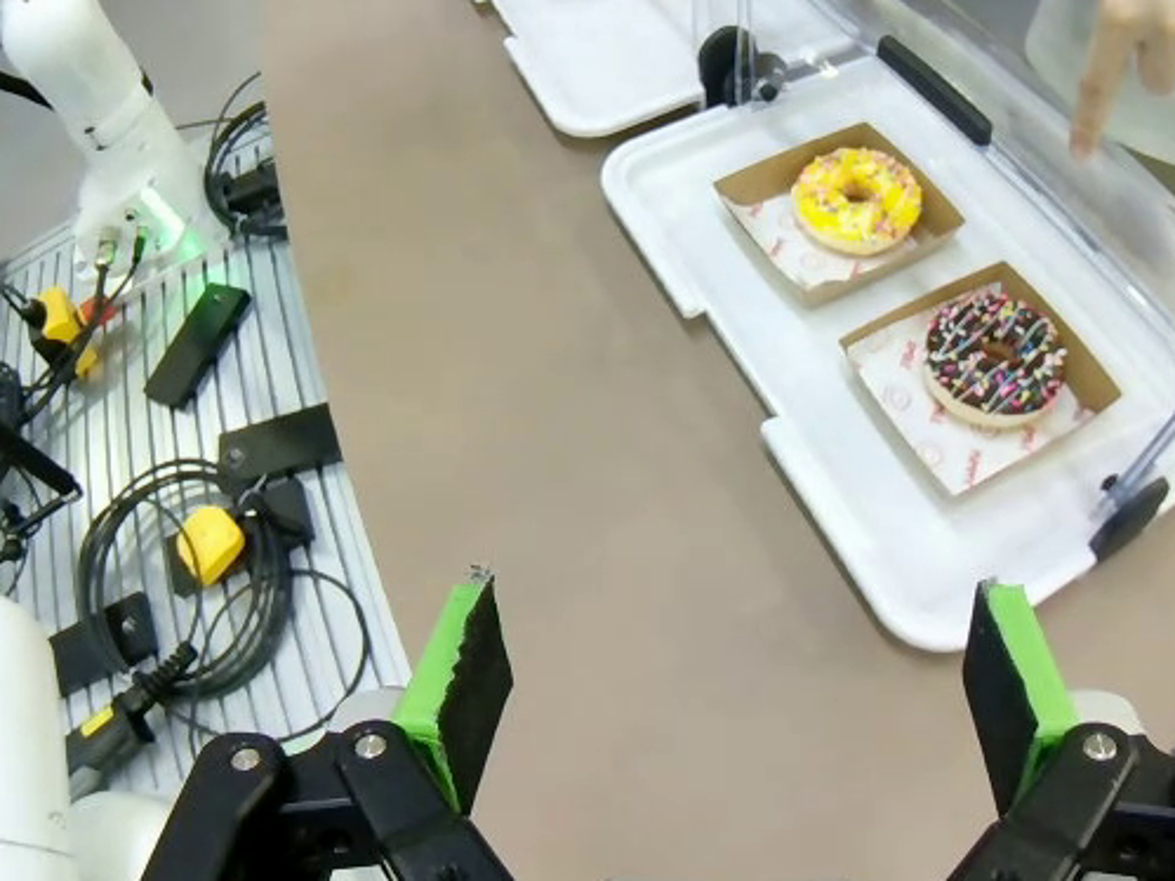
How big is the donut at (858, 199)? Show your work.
Actual size: about 9.3 cm
Opposite edges: (794, 202), (921, 202)
Size in the image = 921 - 794 = 127 px
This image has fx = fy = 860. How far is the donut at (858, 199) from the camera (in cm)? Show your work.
Depth = focal length * actual size / size in the image = 860 * 9.3 / 127 = 63.0 cm
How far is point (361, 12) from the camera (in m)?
0.883
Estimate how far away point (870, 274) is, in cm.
58.0
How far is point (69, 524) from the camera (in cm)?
70.3
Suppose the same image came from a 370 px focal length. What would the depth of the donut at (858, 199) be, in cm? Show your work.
Depth = focal length * actual size / size in the image = 370 * 9.3 / 127 = 27.1 cm
